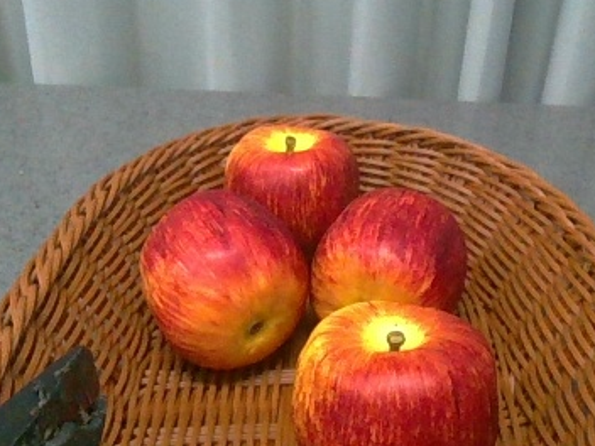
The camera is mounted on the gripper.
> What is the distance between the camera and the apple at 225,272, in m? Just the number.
0.262
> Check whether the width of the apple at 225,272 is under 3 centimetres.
No
